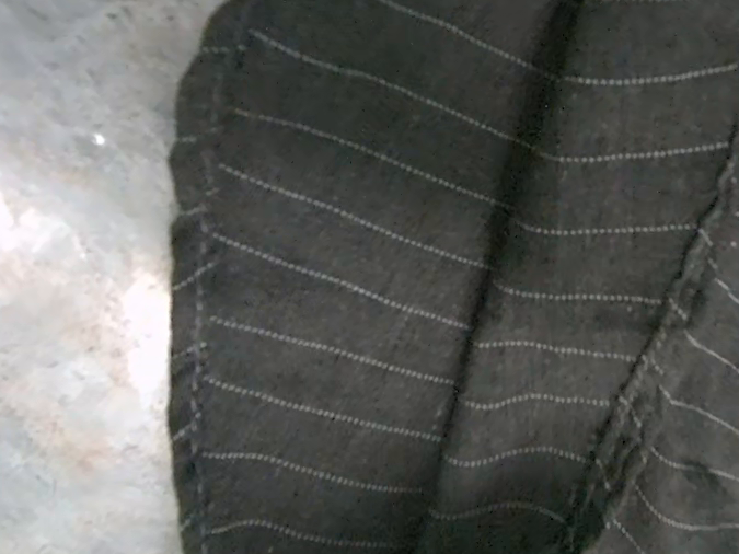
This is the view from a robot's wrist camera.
- distance camera to the spot at pixel (97,198): 13 cm
- the spot at pixel (298,284) observed depth: 13 cm
- more distant of the spot at pixel (273,435) / the spot at pixel (201,159): the spot at pixel (273,435)
- the spot at pixel (370,211) depth estimate: 13 cm
- measured depth of the spot at pixel (592,127): 11 cm
